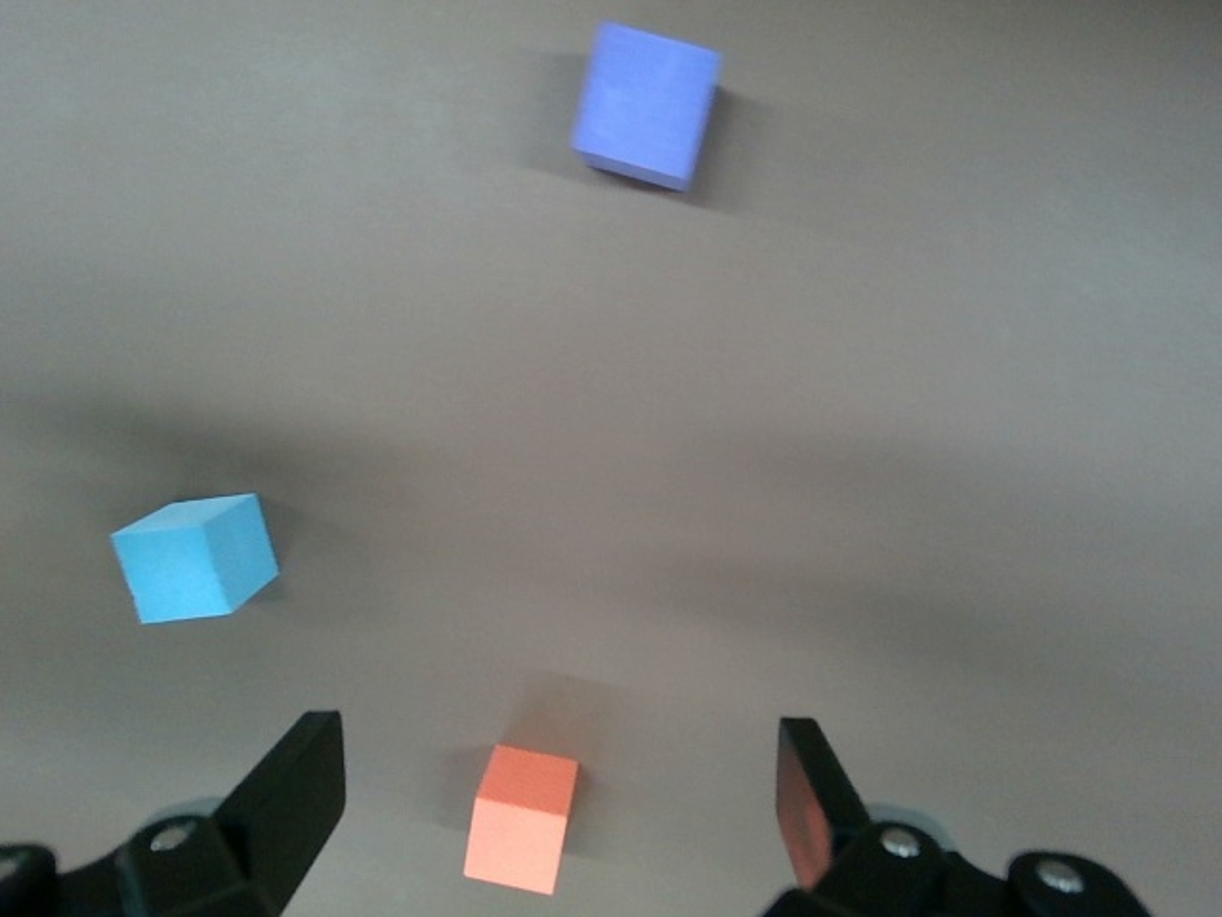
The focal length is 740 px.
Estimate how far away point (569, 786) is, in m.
0.50
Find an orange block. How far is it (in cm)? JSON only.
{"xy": [522, 816], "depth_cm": 47.3}
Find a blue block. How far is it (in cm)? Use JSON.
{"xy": [191, 553], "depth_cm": 43.6}
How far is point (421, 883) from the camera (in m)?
0.56
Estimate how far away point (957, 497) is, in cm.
45.6
